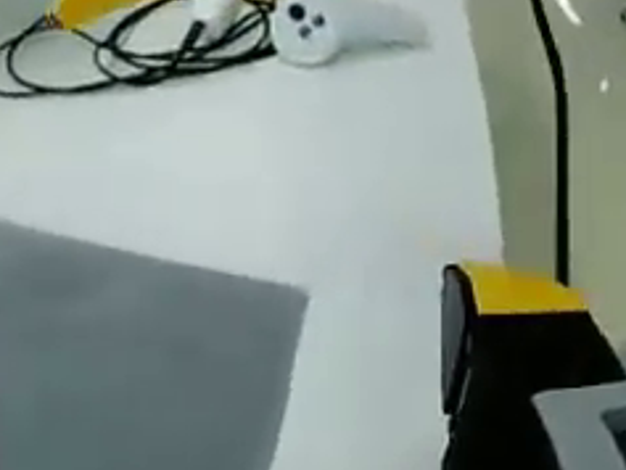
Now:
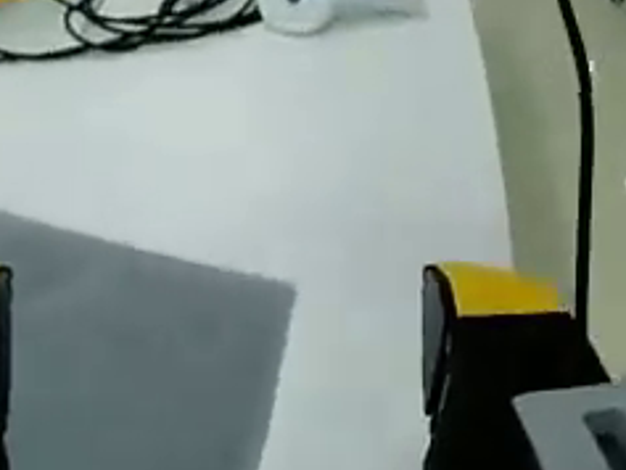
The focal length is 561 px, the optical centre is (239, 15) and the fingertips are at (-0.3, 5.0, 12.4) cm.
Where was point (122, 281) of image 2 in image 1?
[145, 289]
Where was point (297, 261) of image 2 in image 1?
[309, 270]
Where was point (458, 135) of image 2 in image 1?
[455, 156]
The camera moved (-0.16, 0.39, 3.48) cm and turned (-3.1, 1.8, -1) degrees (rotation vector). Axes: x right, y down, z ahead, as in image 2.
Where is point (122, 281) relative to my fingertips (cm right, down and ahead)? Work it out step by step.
In image 1: (145, 289)
Lens distortion: too large to triangulate
Depth ≈ 25.5 cm
Right of the camera ≈ -5.9 cm
Down from the camera ≈ 13.3 cm
Offset = (right, down, depth) − fingertips = (-5.9, 13.3, 25.5) − (-0.3, 5.0, 12.4) = (-5.6, 8.3, 13.1) cm
Between the fingers? no
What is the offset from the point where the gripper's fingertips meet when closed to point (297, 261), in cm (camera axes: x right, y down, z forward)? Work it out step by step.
In image 1: (309, 270)
Lens distortion: too large to triangulate
Depth ≈ 26.0 cm
Right of the camera ≈ 2.9 cm
Down from the camera ≈ 12.3 cm
Offset = (right, down, depth) − fingertips = (2.9, 12.3, 26.0) − (-0.3, 5.0, 12.4) = (3.2, 7.3, 13.6) cm
Between the fingers? no
